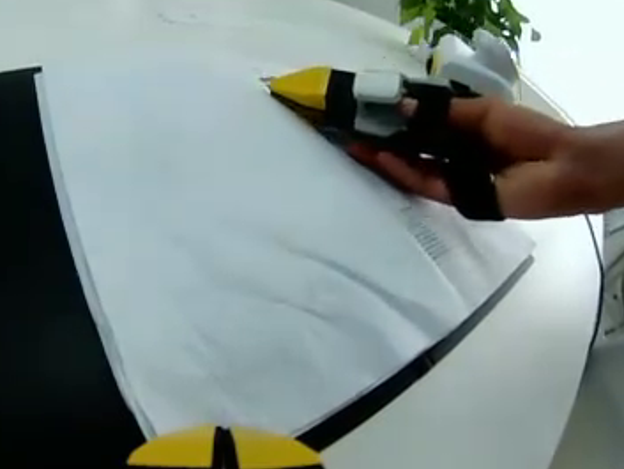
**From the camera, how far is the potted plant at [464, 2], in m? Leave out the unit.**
0.740

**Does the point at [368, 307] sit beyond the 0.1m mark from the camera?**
Yes

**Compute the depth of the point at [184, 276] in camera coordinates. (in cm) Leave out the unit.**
14.9

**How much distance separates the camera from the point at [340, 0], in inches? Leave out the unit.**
103.7

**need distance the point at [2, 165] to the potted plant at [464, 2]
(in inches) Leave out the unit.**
38.5

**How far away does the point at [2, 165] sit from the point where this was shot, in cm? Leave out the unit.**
14.4

